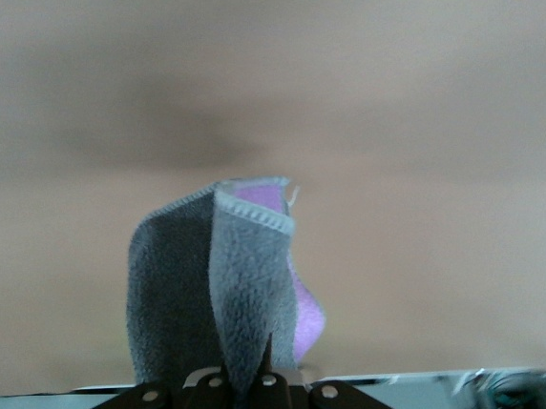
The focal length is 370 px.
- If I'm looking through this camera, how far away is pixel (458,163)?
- Somewhere near 15 in.
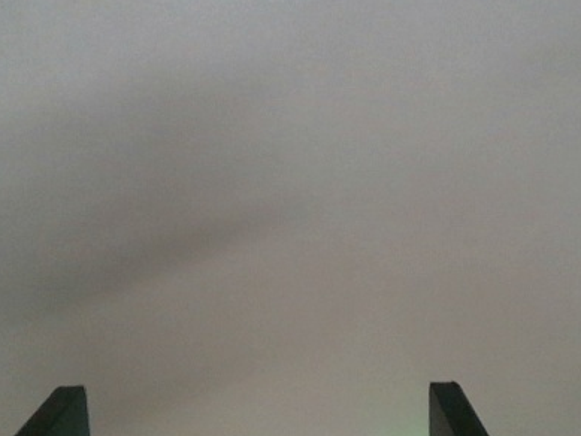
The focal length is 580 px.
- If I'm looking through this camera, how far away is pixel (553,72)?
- Somewhere near 20 in.
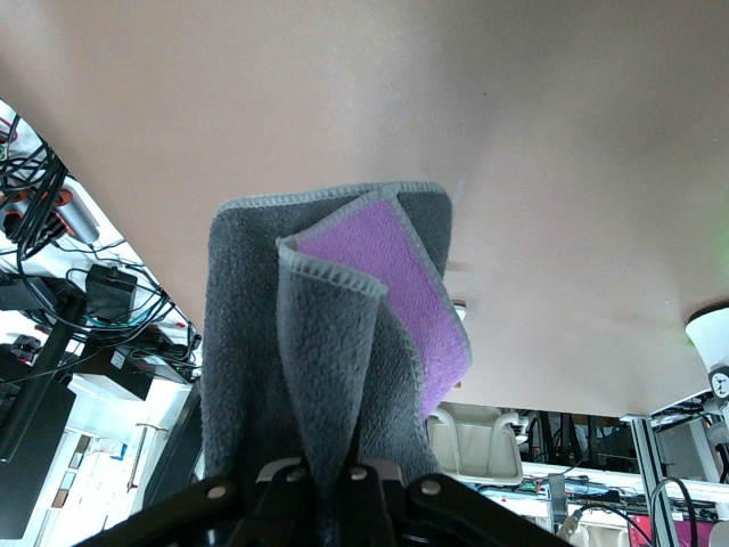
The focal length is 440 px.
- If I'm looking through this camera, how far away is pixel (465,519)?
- Somewhere near 4 in.
